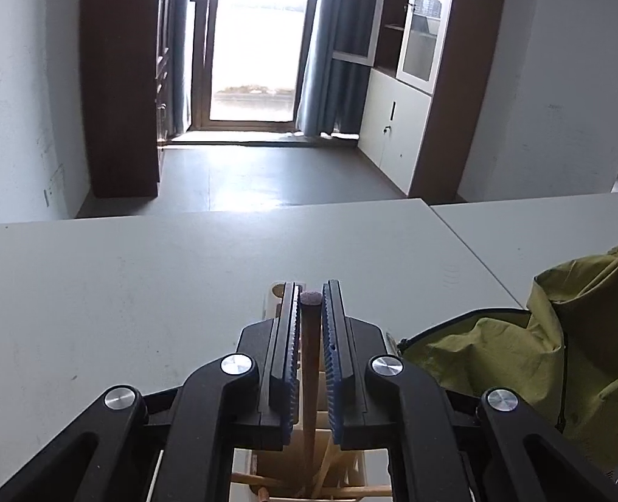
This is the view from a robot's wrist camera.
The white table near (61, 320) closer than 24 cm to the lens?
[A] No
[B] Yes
[A] No

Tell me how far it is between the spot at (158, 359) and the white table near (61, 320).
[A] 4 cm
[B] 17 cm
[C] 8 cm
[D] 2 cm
[B] 17 cm

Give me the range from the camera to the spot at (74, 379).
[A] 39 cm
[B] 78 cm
[A] 39 cm

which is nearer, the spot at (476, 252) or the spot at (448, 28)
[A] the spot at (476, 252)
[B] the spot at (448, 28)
[A] the spot at (476, 252)

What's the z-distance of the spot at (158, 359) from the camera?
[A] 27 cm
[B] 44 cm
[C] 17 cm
[B] 44 cm

